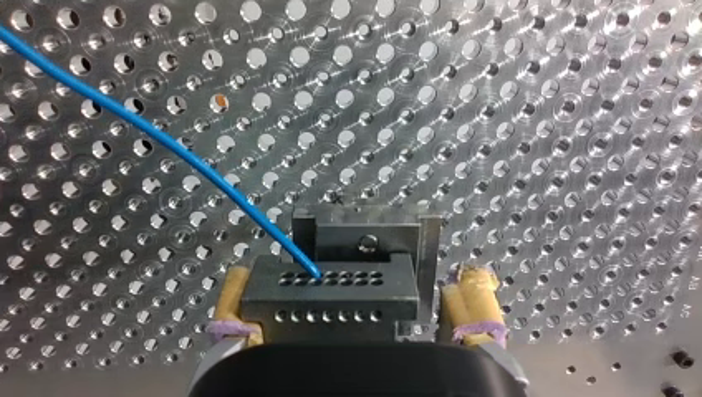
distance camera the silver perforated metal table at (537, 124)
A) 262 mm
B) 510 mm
A) 262 mm
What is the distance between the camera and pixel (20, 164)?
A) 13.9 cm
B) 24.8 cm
B) 24.8 cm
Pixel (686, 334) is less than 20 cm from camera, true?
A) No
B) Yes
A) No
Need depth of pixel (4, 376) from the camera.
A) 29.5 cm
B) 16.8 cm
A) 29.5 cm
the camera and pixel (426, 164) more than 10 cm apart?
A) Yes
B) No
A) Yes
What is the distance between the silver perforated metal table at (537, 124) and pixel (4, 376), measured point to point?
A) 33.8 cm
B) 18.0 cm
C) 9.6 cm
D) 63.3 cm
A) 33.8 cm
